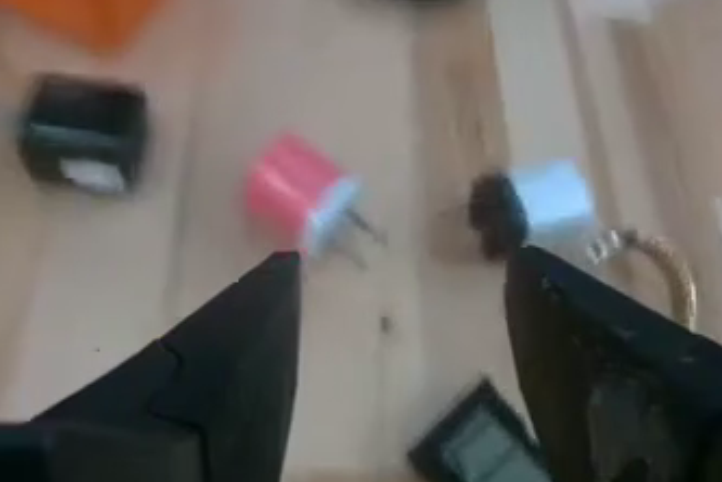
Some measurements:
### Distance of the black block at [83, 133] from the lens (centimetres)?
23.7 cm

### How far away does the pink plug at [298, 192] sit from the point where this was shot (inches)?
9.5 in

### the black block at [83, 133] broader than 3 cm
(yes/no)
yes

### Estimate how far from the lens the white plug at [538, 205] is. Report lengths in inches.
9.9 in

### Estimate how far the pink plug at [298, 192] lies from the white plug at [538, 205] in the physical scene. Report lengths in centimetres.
8.6 cm

